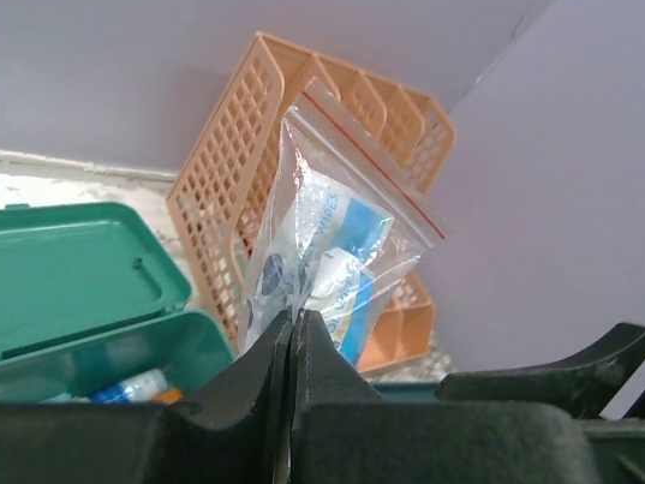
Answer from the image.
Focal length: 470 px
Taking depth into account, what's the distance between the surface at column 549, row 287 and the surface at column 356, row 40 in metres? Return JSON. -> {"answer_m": 0.467}
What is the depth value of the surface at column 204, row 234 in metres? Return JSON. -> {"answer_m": 0.592}
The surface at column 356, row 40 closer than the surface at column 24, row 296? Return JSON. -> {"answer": false}
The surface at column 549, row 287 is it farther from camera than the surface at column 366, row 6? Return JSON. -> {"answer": true}
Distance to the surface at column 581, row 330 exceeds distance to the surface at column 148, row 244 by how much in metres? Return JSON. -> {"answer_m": 0.206}
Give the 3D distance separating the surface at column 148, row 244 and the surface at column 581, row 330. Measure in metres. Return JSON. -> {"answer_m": 0.617}
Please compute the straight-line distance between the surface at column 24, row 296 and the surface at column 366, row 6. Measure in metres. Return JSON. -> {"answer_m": 0.504}
